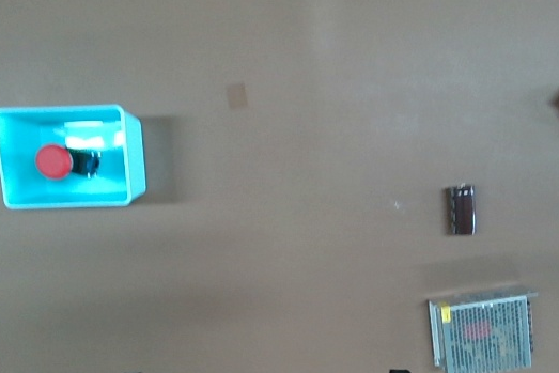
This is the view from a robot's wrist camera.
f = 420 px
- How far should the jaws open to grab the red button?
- ~3.9cm
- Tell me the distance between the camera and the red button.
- ~44.8cm
